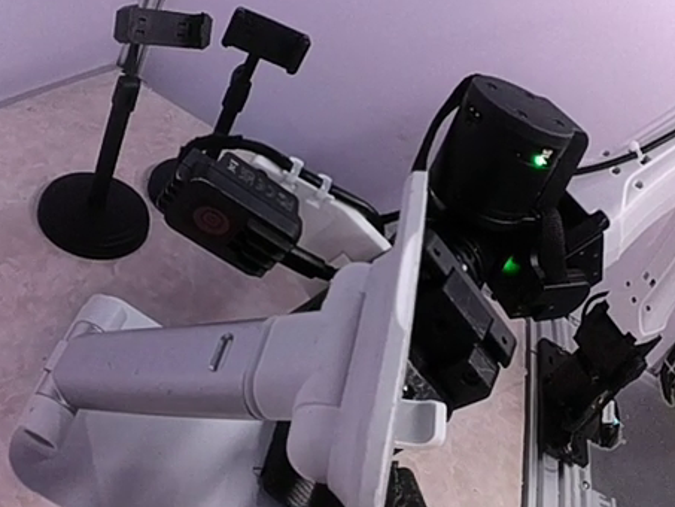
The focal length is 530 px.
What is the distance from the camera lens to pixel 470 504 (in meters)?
0.421

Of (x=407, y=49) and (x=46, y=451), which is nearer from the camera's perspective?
(x=46, y=451)

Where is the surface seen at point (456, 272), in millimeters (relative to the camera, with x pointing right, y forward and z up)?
(46, 202, -7)

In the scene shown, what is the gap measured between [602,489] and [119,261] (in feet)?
1.828

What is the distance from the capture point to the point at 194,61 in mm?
762

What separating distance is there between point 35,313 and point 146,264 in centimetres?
12.4

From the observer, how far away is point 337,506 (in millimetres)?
81

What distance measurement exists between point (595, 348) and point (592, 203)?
303 millimetres

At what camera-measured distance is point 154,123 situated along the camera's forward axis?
650 millimetres

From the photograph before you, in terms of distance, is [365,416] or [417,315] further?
[417,315]

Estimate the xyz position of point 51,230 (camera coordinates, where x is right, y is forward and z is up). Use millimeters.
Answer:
(-258, 428, 18)

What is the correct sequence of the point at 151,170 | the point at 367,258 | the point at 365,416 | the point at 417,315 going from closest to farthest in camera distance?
the point at 365,416, the point at 417,315, the point at 367,258, the point at 151,170

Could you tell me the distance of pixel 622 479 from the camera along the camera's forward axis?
525mm

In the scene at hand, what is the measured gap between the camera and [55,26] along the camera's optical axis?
56.9 cm

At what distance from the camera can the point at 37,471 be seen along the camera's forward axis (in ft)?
0.399

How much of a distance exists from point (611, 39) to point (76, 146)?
0.665m

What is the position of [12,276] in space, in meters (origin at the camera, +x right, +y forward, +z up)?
(-0.269, 0.380, -0.022)

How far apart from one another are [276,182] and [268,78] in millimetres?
583

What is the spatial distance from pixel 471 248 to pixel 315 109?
529mm

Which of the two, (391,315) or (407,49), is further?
(407,49)

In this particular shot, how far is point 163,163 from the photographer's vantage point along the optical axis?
0.573 m

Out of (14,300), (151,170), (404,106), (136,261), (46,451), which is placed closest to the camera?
(46,451)

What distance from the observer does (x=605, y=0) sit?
551mm
